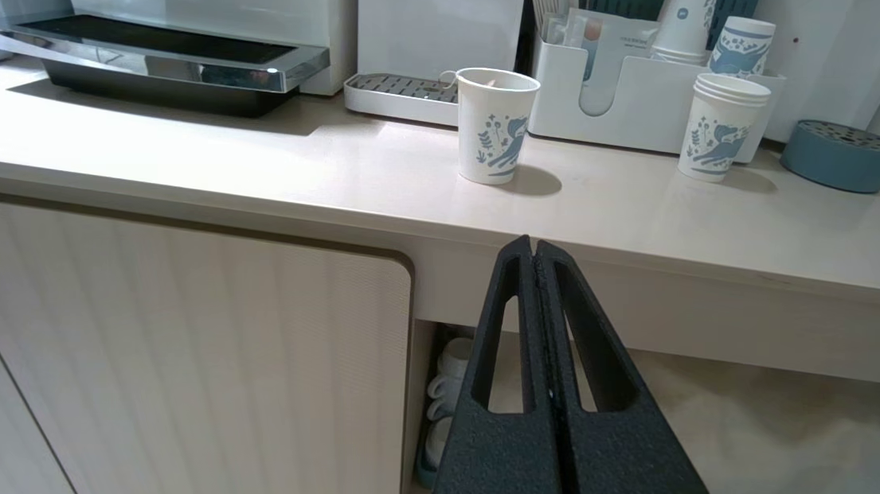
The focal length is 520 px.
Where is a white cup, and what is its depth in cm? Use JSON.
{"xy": [497, 91], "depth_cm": 42.7}
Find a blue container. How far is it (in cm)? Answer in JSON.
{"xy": [836, 155], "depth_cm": 60.0}
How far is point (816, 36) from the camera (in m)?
0.628
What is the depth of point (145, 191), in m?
0.407
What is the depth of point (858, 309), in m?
0.436
